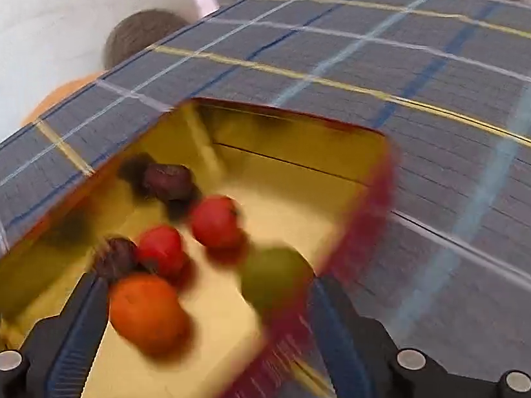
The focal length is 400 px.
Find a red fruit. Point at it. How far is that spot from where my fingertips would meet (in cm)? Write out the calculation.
Where the fingertips would meet: pixel (211, 289), depth ≈ 12.9 cm
Red fruit: pixel (215, 216), depth ≈ 23.3 cm
Ahead = object depth - fingertip depth = 23.3 - 12.9 = 10.4 cm
Right of the fingertips ≈ 0.3 cm
Down from the fingertips ≈ -1.5 cm
Total distance = √(ahead² + right² + down²) = √(10.4² + 0.3² + (-1.5)²) = 10.5 cm
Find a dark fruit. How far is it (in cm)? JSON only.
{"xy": [118, 254], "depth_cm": 23.9}
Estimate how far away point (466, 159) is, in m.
0.231
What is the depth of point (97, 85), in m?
0.560
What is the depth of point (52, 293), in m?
0.262
